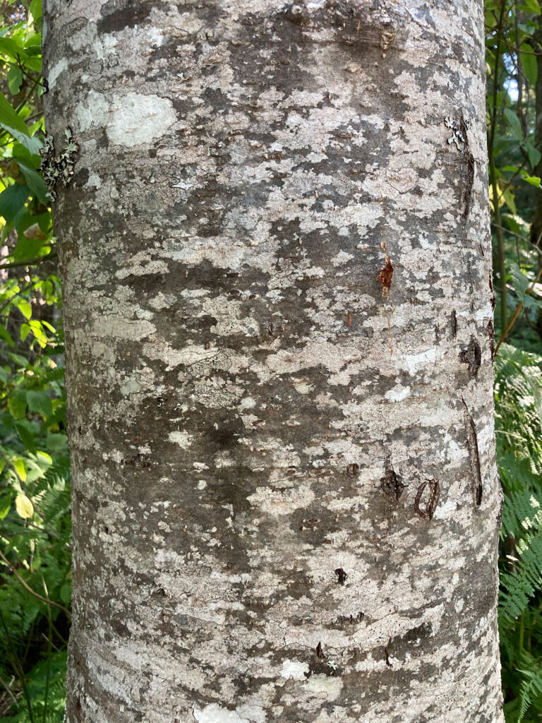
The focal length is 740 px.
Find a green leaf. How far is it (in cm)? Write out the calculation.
Position in the image: (34, 182)
Endpoints: (18, 158), (49, 203)
Size in pixels = √((49 - 18)² + (203 - 158)²) = 55 px
Actual size ≈ 4.7 cm
Distance from the camera = focal length · actual size / size in pixels = 740 · 4.7 / 55 = 63.2 cm
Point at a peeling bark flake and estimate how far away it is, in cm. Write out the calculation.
Position in the image: (474, 456)
Endpoints: (462, 398), (478, 505)
Size in pixels = √((478 - 462)² + (505 - 398)²) = 108 px
Actual size ≈ 7.0 cm
Distance from the camera = focal length · actual size / size in pixels = 740 · 7.0 / 108 = 48.0 cm
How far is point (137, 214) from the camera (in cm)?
44.6
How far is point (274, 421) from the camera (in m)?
0.43
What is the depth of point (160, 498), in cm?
44.8
